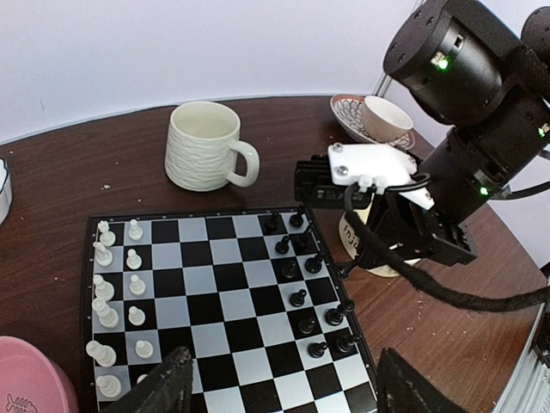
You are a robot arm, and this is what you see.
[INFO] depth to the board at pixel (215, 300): 27.0cm
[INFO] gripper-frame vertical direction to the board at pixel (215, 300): down
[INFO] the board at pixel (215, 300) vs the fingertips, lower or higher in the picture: higher
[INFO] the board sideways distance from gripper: left: 6.9cm
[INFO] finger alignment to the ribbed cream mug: left: 9.6cm, up: 2.8cm
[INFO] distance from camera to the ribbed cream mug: 31.9cm
